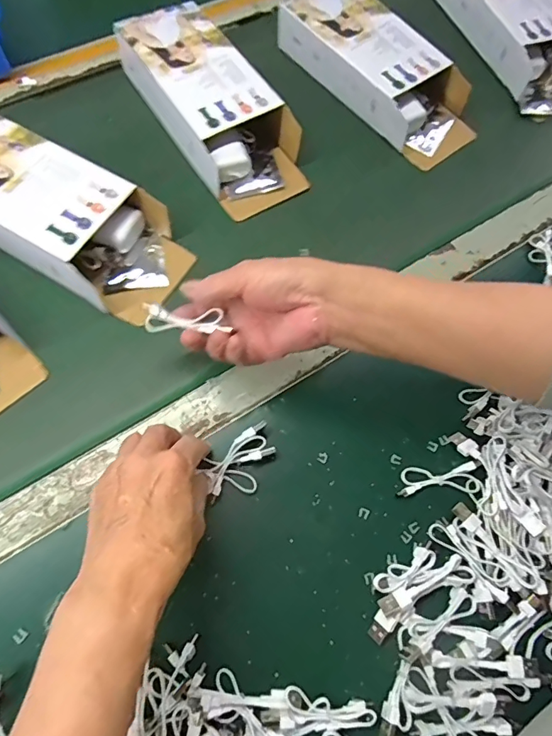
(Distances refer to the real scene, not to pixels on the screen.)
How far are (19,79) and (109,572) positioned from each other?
0.552 metres

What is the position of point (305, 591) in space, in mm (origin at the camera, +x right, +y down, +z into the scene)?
(23, 169, 344)

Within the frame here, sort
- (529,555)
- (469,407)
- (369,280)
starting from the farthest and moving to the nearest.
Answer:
(469,407)
(529,555)
(369,280)

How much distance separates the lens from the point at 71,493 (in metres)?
0.365

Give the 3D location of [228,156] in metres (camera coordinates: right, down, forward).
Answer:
(-0.048, -0.215, 0.475)

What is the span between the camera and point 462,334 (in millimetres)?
292

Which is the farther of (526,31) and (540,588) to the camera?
(526,31)

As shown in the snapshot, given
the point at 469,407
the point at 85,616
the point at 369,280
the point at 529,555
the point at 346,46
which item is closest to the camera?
the point at 85,616

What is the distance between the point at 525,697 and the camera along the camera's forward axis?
1.059 feet

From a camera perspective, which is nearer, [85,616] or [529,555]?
[85,616]

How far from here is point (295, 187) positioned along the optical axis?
19.57 inches

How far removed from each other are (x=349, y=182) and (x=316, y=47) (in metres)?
0.188

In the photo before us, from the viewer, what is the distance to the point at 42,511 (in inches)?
14.11

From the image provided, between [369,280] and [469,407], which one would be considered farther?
[469,407]

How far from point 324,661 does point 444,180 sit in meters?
0.608

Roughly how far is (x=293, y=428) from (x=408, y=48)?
44.5 cm

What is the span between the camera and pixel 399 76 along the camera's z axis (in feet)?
1.636

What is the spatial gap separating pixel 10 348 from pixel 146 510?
23.3 cm

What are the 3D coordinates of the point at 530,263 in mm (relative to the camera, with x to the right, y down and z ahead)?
(259, -105, 468)

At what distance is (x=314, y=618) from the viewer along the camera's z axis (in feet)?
1.108

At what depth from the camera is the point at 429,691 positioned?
31.8cm

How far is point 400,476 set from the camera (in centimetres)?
37.9

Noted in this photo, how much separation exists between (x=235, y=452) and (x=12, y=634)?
198 mm
